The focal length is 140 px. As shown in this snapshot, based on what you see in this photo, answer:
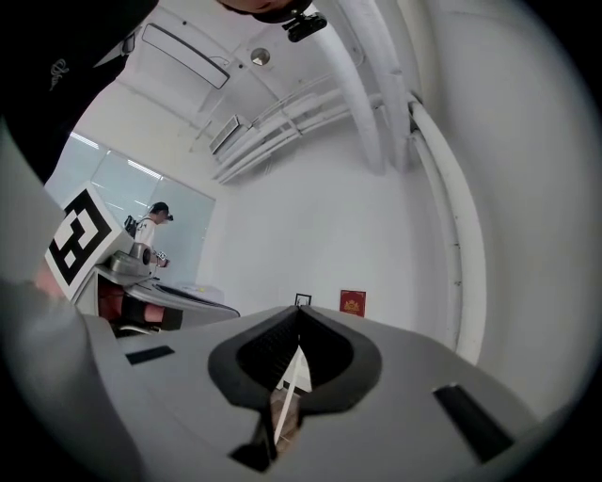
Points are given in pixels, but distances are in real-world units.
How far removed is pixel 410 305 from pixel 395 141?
106.9 cm

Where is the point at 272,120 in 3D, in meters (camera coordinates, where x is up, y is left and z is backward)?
(1.413, 0.364, -1.426)

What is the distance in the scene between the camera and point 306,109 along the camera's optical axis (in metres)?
1.199

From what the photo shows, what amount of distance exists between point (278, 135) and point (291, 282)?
1.754 metres

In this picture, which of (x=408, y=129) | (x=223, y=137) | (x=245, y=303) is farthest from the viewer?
(x=223, y=137)

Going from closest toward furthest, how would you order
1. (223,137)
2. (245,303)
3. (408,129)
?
(408,129)
(245,303)
(223,137)

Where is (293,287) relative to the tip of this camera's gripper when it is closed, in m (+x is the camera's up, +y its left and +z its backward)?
(-0.400, 0.076, -1.128)

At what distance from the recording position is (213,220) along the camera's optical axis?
8.117 feet

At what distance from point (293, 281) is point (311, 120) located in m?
1.700

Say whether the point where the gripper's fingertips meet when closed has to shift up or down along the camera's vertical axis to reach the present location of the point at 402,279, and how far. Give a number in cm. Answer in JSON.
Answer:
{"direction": "down", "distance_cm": 21.5}

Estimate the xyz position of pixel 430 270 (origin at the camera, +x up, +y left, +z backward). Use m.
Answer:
(-0.208, -0.793, -0.692)

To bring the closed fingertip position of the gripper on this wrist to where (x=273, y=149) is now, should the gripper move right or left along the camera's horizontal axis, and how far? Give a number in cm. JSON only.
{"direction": "left", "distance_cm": 39.5}

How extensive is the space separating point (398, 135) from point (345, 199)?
641mm

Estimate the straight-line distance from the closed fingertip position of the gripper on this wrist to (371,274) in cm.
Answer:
95.3

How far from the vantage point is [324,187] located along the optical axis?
1.362 m

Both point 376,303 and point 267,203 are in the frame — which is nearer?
point 376,303

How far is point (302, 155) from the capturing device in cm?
175.4

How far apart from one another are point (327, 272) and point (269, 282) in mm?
661

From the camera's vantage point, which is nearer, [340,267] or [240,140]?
[340,267]

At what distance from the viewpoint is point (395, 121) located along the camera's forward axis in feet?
1.976

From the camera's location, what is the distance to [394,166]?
1004mm

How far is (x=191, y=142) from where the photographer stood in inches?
79.49

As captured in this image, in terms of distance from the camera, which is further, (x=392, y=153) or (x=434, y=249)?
(x=392, y=153)

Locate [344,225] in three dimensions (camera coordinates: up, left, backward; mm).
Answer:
(95, -345, -1125)

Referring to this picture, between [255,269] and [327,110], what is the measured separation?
1.941 metres

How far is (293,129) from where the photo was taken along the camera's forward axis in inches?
56.38

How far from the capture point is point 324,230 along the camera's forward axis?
1225mm
